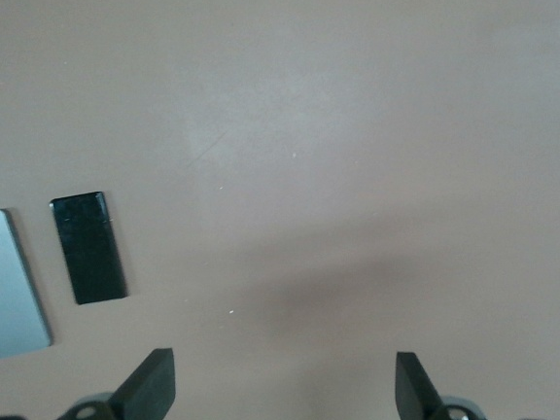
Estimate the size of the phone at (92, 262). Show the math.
True span ≈ 15.7 cm
Edge pixels: (76, 195), (102, 301)
Apparent span = √((102 − 76)² + (301 − 195)²) = 109 px
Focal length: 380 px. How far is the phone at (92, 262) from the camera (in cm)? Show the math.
Depth = focal length × true span / apparent span = 380 × 15.7 / 109 = 54.7 cm
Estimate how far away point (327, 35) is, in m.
0.514
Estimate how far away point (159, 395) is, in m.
0.137
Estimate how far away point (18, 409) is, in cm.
57.2
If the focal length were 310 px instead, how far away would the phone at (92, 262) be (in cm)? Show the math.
Depth = focal length × true span / apparent span = 310 × 15.7 / 109 = 44.7 cm
